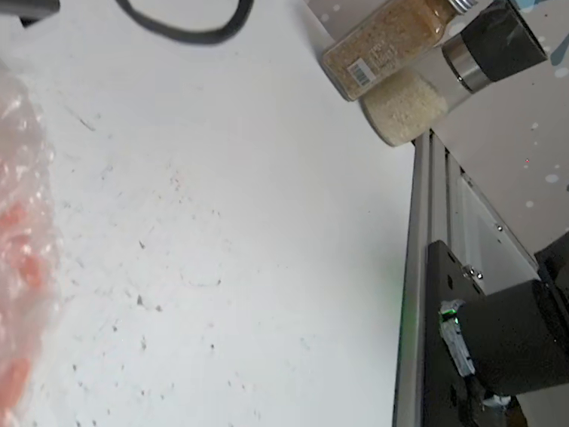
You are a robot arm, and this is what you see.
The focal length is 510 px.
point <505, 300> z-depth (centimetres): 39.3
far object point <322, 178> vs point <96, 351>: point <322, 178>
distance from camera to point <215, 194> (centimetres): 27.6
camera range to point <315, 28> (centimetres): 54.5
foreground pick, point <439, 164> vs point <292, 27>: point <292, 27>
